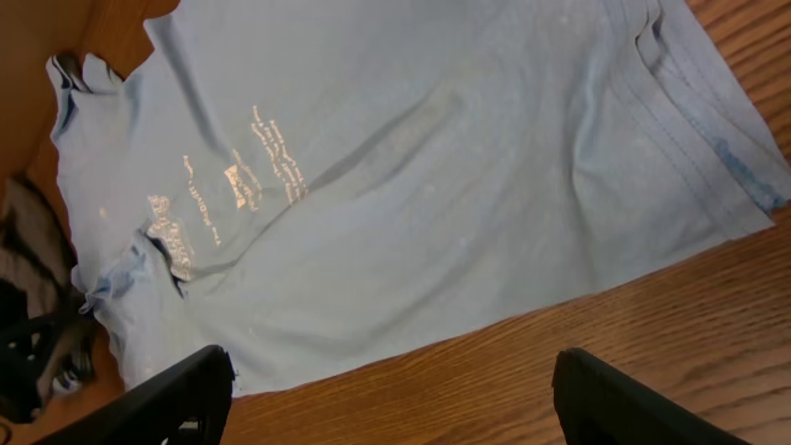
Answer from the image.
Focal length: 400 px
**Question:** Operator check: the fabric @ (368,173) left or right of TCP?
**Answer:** Left.

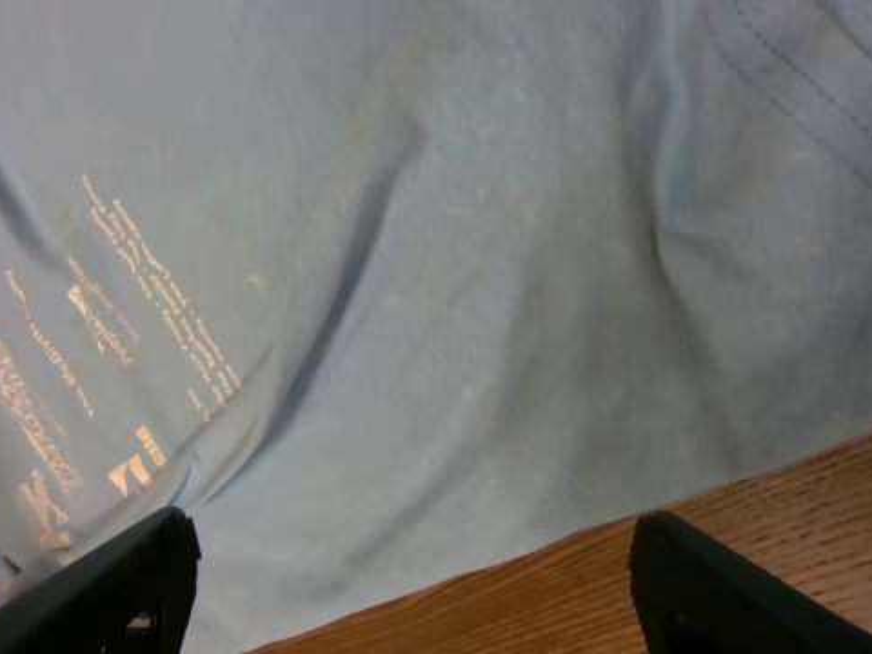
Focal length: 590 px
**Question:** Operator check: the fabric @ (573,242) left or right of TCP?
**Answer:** Right.

